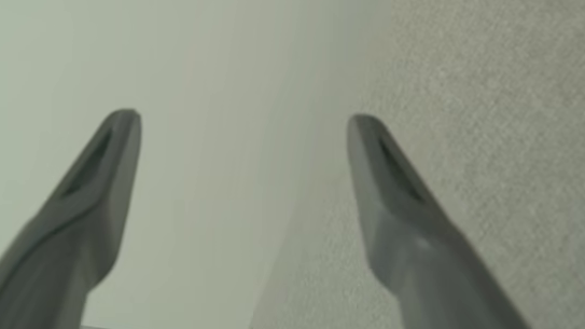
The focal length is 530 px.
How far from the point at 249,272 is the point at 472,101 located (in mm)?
909

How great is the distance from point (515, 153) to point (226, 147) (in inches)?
26.66

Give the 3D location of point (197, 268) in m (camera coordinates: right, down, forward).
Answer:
(-0.194, 0.206, 1.081)

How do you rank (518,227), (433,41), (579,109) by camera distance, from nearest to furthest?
(579,109), (518,227), (433,41)

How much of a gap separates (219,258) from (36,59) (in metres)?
0.529

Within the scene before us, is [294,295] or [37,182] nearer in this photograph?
[294,295]

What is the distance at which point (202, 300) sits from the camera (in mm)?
1163

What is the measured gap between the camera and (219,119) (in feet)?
2.689

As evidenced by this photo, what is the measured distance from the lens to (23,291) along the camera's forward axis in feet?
0.222

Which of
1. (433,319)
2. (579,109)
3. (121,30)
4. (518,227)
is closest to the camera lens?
(433,319)

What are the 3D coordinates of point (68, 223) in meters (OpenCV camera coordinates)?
(-0.034, 0.009, 0.078)

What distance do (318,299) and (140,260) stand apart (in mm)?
734

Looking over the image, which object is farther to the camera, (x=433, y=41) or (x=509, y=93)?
(x=433, y=41)

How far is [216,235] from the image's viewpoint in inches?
39.99

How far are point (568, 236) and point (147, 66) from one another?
0.656 m

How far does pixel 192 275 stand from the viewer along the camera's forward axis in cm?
110.0

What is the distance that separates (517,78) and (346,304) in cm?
18.9

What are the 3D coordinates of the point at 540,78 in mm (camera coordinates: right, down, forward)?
(92, -33, 202)

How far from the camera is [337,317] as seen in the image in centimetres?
35.9

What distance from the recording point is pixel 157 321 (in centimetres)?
121.1

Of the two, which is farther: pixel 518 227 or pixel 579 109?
pixel 518 227

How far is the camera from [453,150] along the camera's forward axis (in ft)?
0.829

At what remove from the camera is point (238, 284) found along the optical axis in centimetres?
113.1
